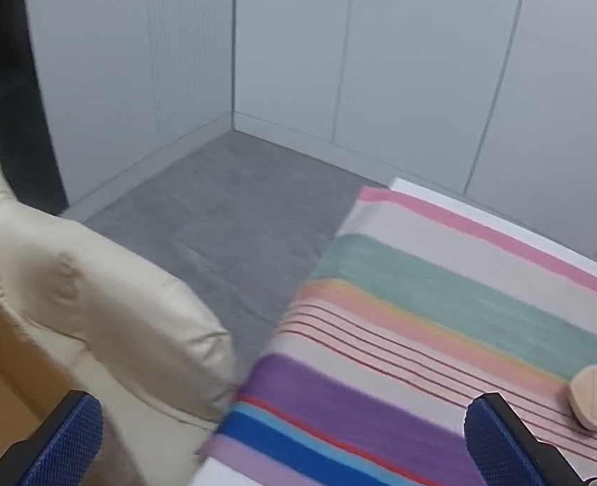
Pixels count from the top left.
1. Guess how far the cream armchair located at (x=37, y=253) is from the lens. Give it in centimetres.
Depth: 36.1 centimetres.
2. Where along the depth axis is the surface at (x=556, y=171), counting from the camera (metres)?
1.059 metres.
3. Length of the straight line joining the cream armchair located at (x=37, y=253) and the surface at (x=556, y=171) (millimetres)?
Looks like 1219 millimetres.
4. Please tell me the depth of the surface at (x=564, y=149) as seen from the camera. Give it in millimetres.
Somewhere near 1011 millimetres.
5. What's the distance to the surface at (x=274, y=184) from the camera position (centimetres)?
About 137.5 centimetres from the camera.
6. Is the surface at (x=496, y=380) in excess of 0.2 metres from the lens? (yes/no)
Yes.
